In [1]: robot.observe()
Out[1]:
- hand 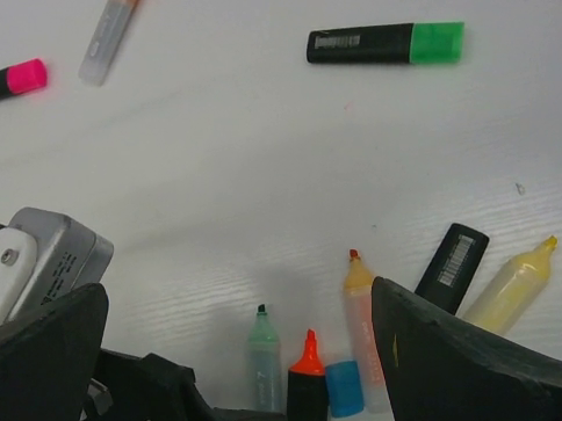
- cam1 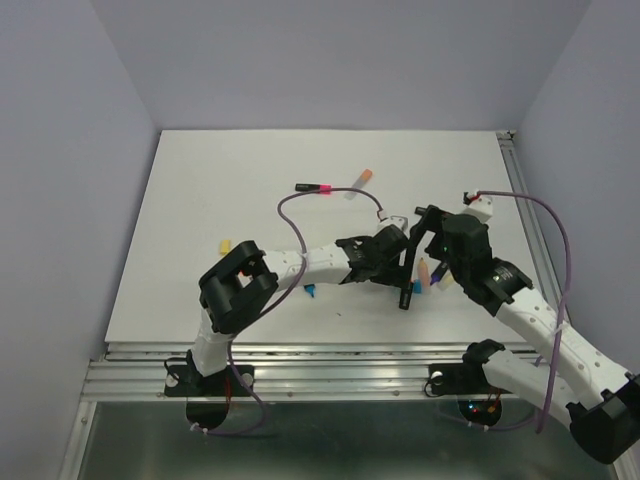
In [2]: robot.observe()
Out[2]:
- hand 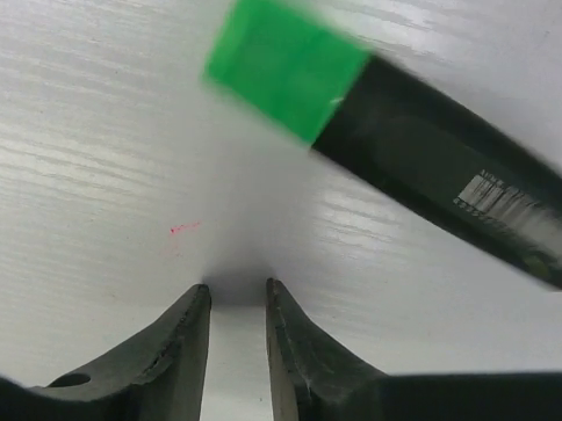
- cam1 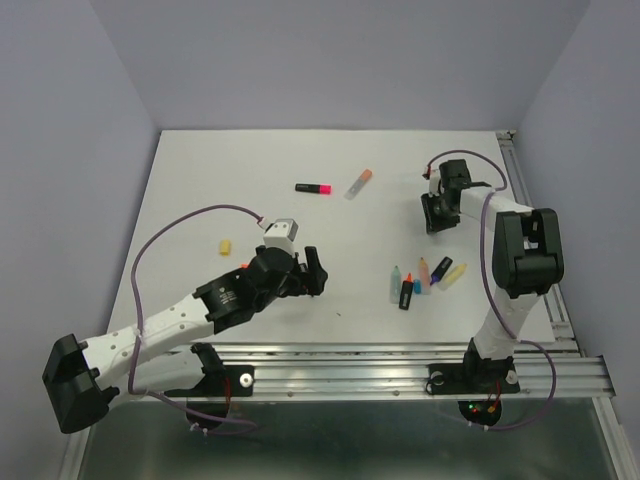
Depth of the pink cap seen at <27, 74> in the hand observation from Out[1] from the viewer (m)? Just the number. 0.407
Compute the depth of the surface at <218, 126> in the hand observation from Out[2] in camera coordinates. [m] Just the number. 0.126
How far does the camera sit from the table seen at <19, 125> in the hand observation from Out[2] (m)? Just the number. 0.124
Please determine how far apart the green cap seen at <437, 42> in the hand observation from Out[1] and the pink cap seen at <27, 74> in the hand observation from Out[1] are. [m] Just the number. 0.347
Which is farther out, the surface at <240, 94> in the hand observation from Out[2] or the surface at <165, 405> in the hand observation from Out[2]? surface at <240, 94> in the hand observation from Out[2]
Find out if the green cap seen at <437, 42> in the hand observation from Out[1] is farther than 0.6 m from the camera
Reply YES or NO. NO
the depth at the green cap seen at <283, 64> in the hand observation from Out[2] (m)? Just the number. 0.112
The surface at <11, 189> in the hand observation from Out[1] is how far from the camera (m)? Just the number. 0.407
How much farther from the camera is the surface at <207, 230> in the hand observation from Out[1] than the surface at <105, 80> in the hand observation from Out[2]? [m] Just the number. 0.226
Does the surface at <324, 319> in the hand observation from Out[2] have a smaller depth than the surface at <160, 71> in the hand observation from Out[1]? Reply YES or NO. YES
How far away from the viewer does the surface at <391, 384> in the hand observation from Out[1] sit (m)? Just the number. 0.127
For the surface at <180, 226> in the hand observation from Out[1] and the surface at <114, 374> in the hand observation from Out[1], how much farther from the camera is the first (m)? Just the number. 0.185
